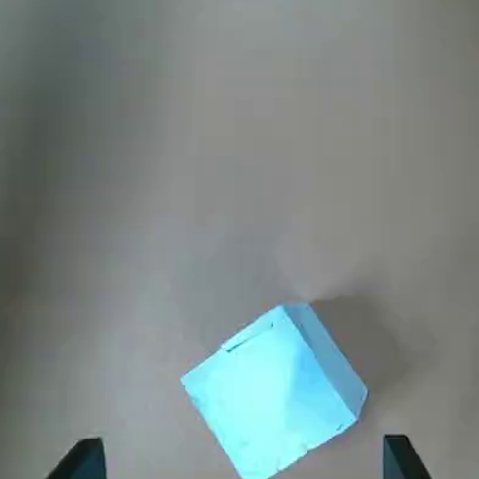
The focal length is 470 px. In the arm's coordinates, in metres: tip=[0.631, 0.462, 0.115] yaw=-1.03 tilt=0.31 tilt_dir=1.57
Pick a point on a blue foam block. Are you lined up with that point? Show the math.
Blue foam block: pixel (277, 391)
Going straight down, the gripper lands at: (286, 405)
Gap right in the picture ≈ -0.005 m
Gap up in the picture ≈ 0.005 m
Picture right, in the arm's axes = (cos(yaw), sin(yaw)) = (cos(-1.03), sin(-1.03)) = (0.515, -0.857)
Picture up, in the arm's axes = (-sin(yaw), cos(yaw)) = (0.857, 0.515)
Move = gap right · picture right + gap up · picture up = -0.005 · (0.515, -0.857) + 0.005 · (0.857, 0.515) = (0.002, 0.007) m
Target = tip + move = (0.631, 0.462) + (0.002, 0.007) = (0.633, 0.469) m
Length of the move = √(0.002² + 0.007²) = 0.007 m
Lined up (within 0.02 m)? 0.007 < 0.02, so yes
